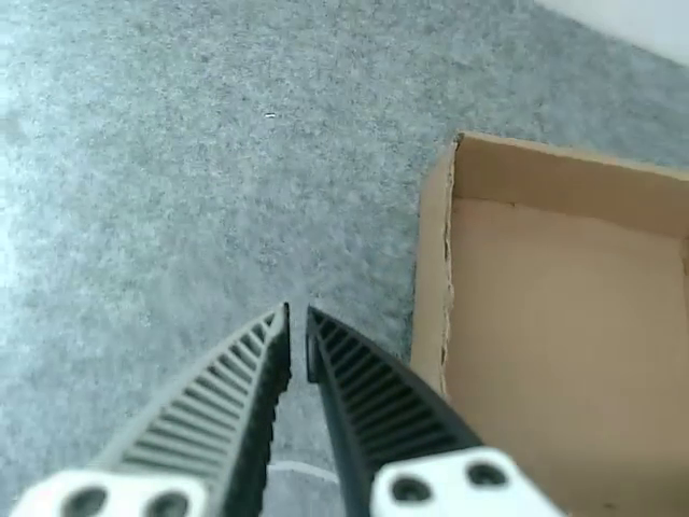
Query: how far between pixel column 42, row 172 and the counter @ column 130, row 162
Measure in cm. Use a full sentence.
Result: The straight-line distance between pixel column 42, row 172 and the counter @ column 130, row 162 is 3.9 cm.
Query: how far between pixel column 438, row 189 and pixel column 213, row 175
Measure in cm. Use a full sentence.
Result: The straight-line distance between pixel column 438, row 189 and pixel column 213, row 175 is 10.9 cm.
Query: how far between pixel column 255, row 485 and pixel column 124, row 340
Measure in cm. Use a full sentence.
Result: The straight-line distance between pixel column 255, row 485 and pixel column 124, row 340 is 14.3 cm.
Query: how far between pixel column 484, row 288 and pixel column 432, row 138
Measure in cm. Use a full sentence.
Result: The straight-line distance between pixel column 484, row 288 and pixel column 432, row 138 is 8.9 cm.
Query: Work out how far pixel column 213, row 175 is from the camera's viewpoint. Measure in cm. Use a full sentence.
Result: From the lens, pixel column 213, row 175 is about 23.5 cm away.
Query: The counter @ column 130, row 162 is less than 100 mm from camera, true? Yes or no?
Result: No.
